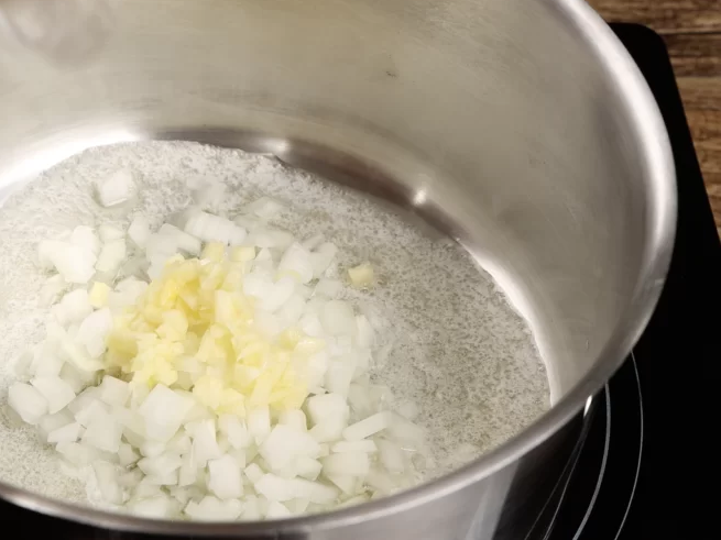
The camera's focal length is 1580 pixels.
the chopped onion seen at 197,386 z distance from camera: 357 millimetres.
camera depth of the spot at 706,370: 361 millimetres.
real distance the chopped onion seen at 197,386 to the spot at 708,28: 189 millimetres.
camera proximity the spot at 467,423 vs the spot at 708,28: The spot at 467,423.
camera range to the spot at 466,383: 381 millimetres.
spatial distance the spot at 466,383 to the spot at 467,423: 13 millimetres.
